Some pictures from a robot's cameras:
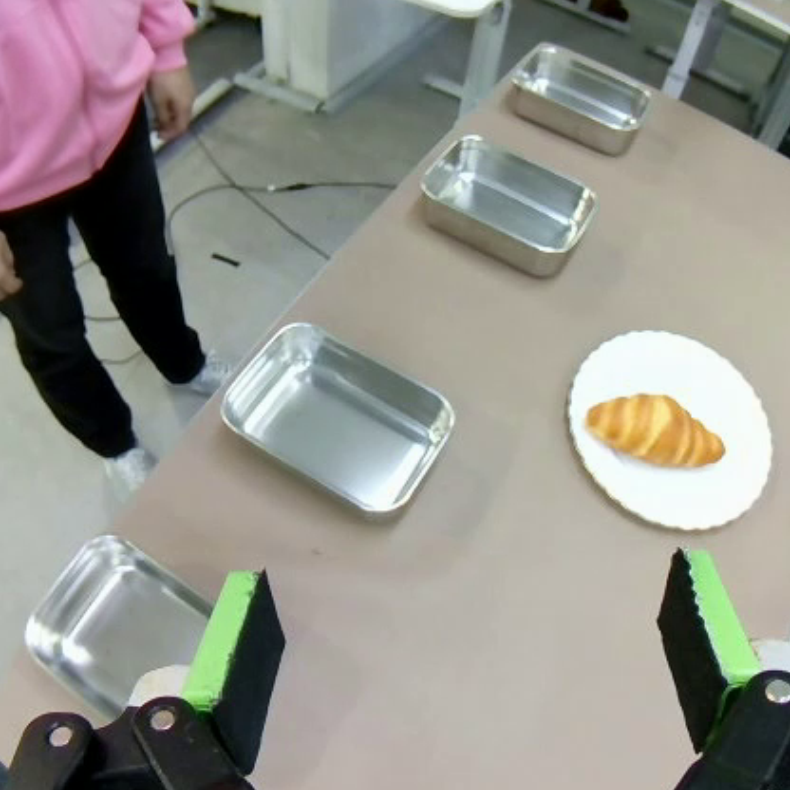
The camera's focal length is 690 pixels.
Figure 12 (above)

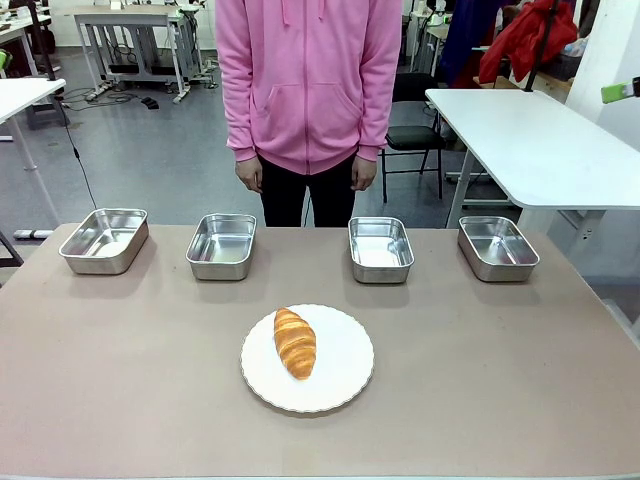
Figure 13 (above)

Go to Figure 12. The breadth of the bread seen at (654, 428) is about seven centimetres.
